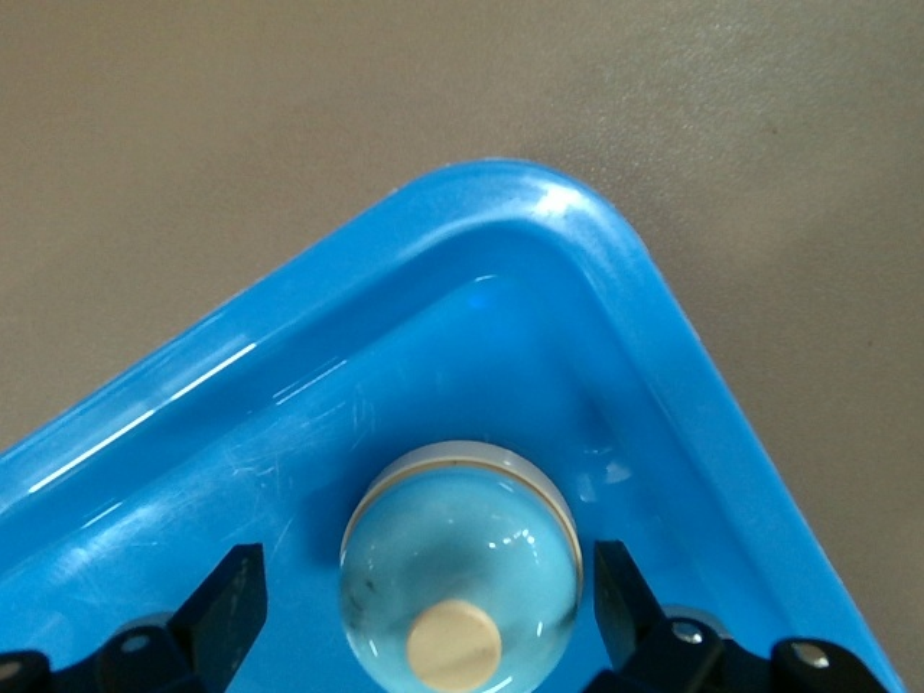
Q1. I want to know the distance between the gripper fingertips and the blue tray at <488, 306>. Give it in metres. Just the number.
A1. 0.074

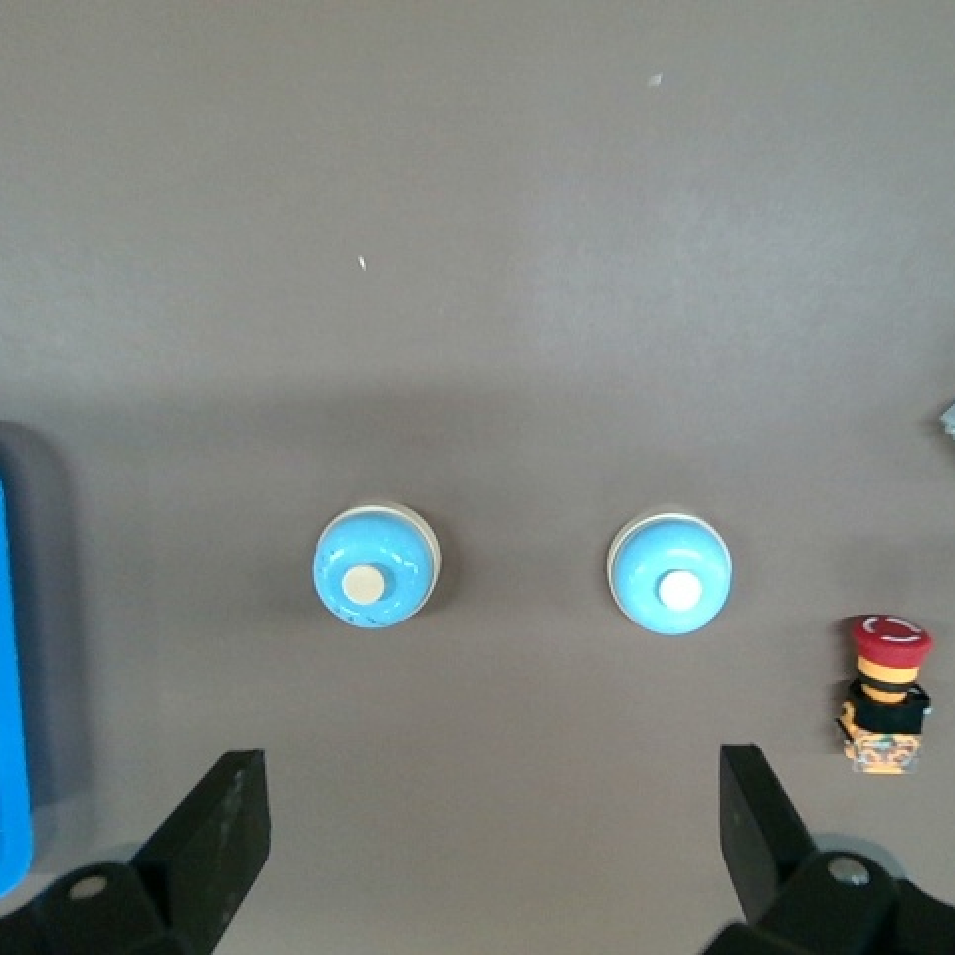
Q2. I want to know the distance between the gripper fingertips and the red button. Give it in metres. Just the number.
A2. 0.290

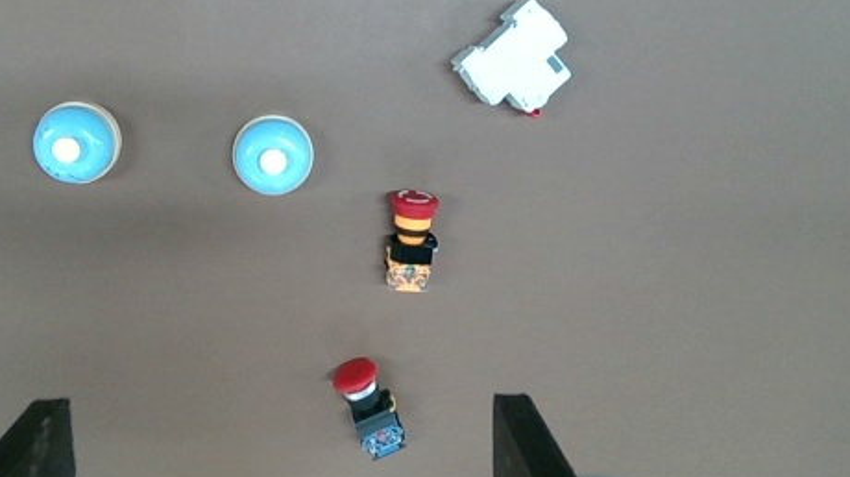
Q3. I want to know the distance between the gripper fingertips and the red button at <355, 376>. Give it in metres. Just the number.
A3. 0.448

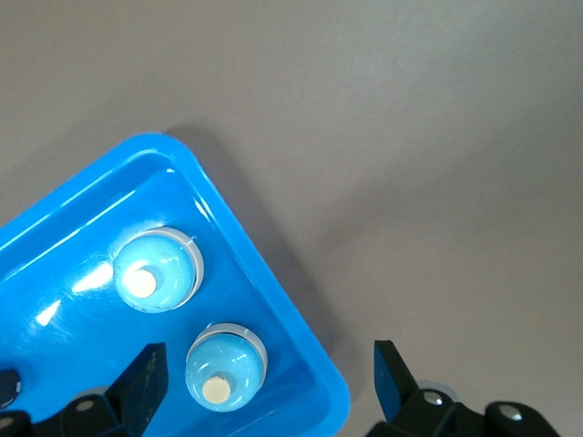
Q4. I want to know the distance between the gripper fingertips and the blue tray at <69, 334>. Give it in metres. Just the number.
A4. 0.226

